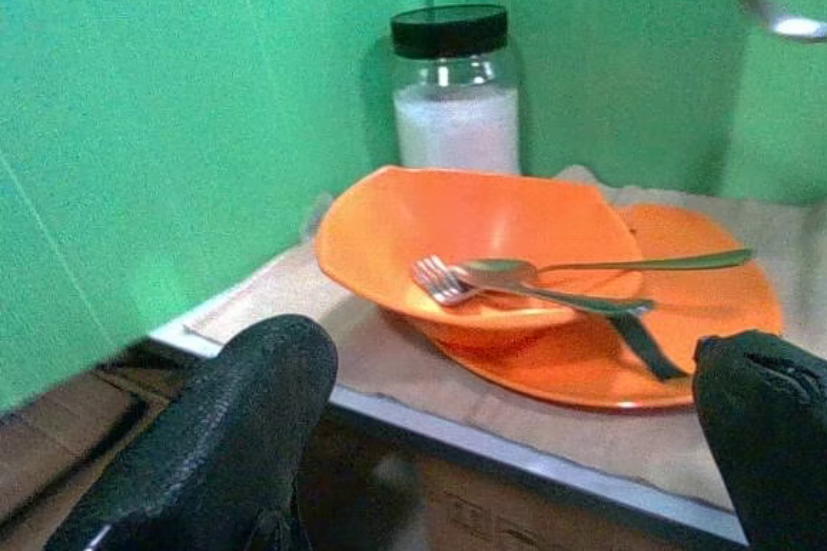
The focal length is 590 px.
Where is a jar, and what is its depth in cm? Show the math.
Pixel: (455, 89)
Edges: (393, 92), (516, 87)
Span in pixels = √((516 − 393)² + (92 − 87)²) = 123 px
Real span ≈ 10.1 cm
Distance from the camera = focal length × real span / span in pixels = 590 × 10.1 / 123 = 48.4 cm
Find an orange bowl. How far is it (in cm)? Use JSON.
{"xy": [398, 215], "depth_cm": 38.2}
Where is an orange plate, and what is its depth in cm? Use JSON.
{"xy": [577, 364], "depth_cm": 31.6}
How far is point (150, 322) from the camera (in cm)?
38.1
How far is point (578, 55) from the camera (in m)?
0.485
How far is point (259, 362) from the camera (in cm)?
7.7
